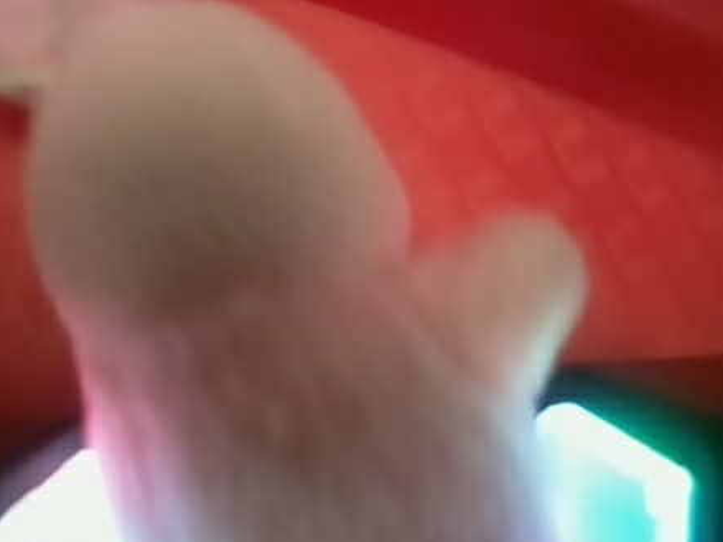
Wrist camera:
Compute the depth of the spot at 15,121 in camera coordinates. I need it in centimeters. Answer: approx. 6.3 cm
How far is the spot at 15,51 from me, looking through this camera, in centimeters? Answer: approx. 6.2 cm
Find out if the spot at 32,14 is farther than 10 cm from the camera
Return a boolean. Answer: false
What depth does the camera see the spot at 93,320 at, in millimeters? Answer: approx. 63 mm
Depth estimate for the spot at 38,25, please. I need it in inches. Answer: approx. 2.5 in
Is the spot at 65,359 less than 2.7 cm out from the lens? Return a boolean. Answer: false
